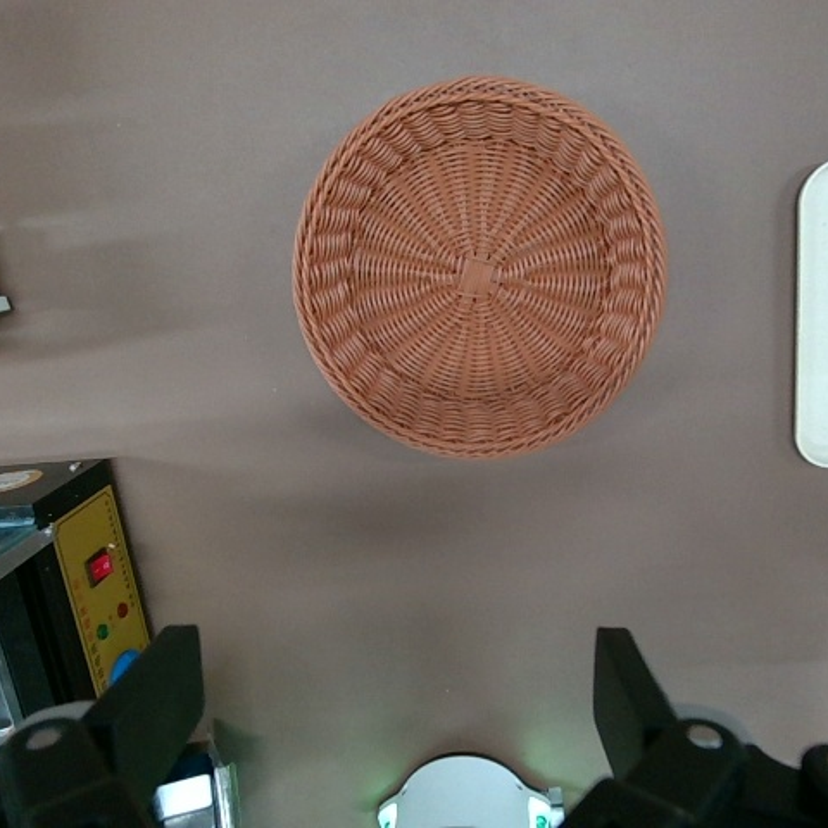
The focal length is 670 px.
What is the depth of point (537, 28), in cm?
52.4
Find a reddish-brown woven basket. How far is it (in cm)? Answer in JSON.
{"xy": [480, 268], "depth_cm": 56.4}
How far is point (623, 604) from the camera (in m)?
0.659
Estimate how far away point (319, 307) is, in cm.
54.7
